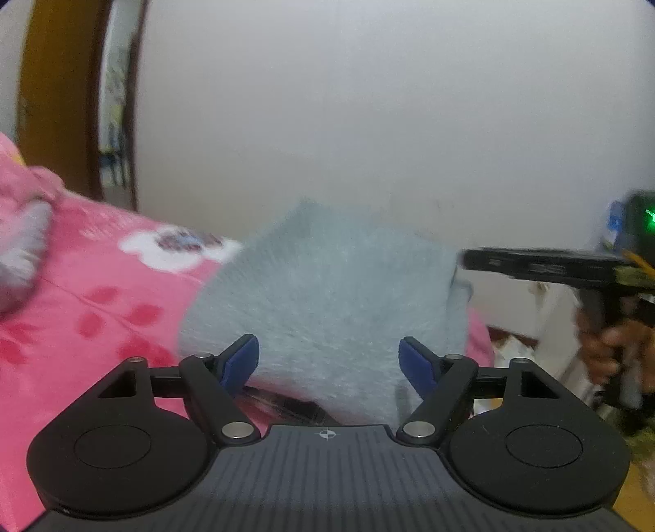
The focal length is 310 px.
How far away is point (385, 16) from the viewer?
2.756 ft

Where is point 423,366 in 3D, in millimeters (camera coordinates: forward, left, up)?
(113, -37, -38)

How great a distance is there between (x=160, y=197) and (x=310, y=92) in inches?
43.31

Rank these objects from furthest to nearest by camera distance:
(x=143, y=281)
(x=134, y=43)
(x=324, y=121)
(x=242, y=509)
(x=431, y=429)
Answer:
1. (x=134, y=43)
2. (x=324, y=121)
3. (x=143, y=281)
4. (x=431, y=429)
5. (x=242, y=509)

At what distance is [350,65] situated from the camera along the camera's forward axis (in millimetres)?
972

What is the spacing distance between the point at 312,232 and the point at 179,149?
1483mm

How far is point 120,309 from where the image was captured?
340 millimetres

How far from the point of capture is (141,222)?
58.6cm

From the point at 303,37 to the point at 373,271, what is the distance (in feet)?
3.887

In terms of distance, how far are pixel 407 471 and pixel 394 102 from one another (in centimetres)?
115.3

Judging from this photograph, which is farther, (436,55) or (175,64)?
(175,64)

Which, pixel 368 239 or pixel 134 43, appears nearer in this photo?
pixel 368 239

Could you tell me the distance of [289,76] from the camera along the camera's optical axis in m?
1.069

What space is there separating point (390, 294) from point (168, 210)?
68.05 inches

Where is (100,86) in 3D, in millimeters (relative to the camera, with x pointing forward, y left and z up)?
(1551, 1755, 1423)

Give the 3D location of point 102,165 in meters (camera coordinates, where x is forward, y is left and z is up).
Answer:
(1.880, 1.825, 0.844)

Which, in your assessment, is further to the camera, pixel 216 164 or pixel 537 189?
pixel 216 164

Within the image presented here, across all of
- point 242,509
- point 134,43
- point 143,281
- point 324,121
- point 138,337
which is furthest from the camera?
point 134,43

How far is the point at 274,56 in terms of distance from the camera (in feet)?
3.445

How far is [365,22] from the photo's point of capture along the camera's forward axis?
2.872ft

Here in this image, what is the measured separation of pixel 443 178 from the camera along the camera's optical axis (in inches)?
40.22

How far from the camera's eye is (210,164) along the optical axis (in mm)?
1383

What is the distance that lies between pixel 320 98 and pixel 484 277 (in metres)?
0.946
